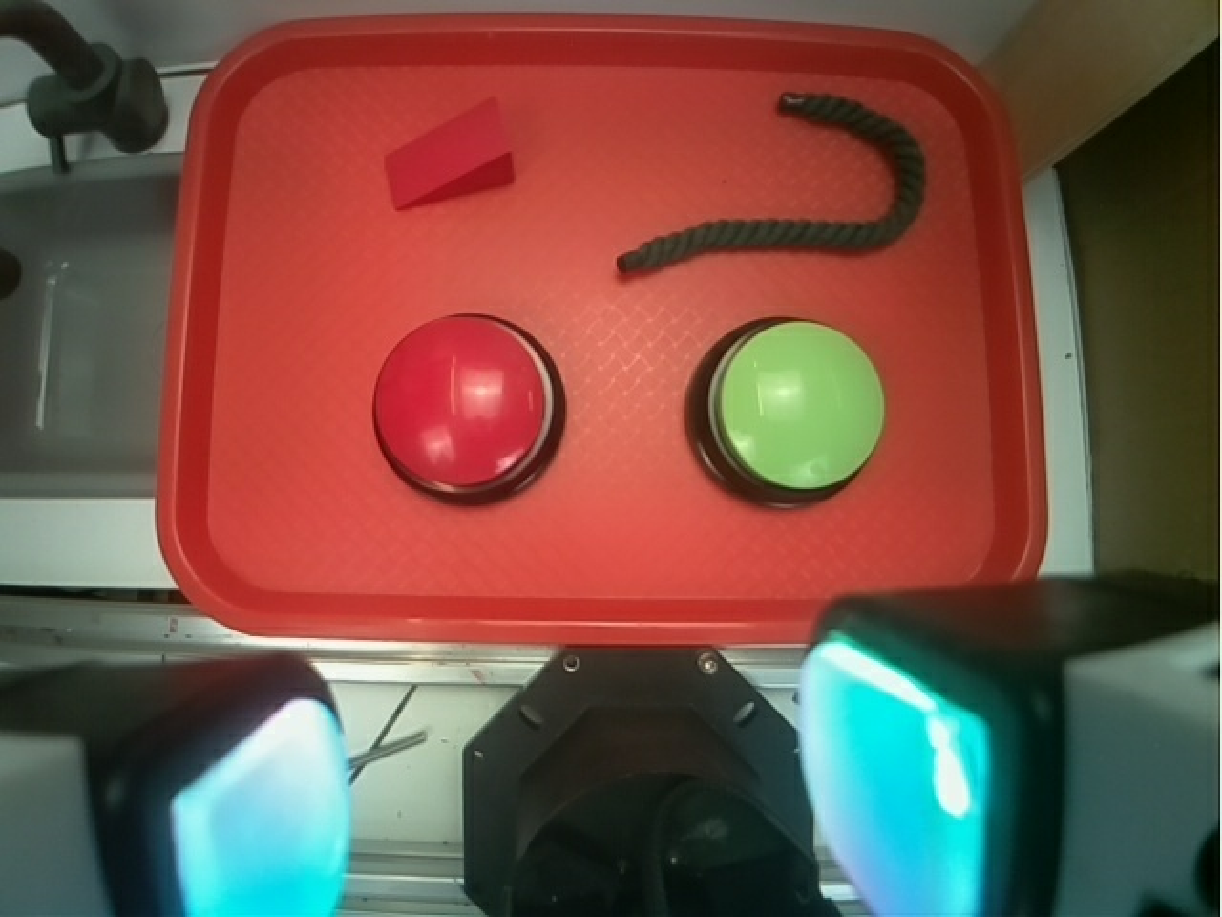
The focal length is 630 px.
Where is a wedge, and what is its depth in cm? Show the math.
Pixel: (453, 157)
Edges: (440, 125), (457, 196)
Size in pixels = √((457 − 440)² + (196 − 125)²) = 73 px
True size ≈ 3.3 cm
Depth = focal length × true size / size in pixels = 630 × 3.3 / 73 = 28.5 cm
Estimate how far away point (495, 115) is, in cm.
28.5
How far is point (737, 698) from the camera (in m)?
0.28
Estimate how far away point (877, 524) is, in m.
0.30
